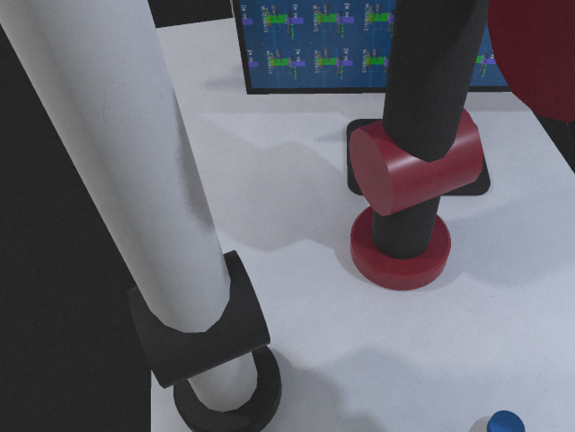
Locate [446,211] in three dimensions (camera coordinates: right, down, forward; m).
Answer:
(0.239, -0.006, 0.795)

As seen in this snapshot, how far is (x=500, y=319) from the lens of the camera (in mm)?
681

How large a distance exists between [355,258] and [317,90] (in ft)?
0.813

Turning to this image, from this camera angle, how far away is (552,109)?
0.302 metres

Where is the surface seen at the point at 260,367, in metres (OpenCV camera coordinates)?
(-0.031, 0.177, 0.627)

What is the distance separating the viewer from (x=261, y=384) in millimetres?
614

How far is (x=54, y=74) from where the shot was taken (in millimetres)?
271

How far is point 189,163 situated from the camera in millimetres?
354

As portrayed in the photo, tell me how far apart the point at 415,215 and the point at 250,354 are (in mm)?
250

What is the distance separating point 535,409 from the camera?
60.8 cm

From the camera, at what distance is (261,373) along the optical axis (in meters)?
0.623

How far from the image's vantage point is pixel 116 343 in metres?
1.372

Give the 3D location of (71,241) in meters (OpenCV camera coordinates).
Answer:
(-0.630, 0.075, 1.587)

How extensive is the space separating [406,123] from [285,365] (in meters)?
0.331

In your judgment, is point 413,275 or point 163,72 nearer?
point 163,72

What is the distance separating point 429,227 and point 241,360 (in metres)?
0.291

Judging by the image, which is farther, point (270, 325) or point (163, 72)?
point (270, 325)

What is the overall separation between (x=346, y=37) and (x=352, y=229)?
25.7 centimetres

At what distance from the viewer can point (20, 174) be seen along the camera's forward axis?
1776 mm

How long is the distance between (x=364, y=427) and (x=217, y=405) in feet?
0.556
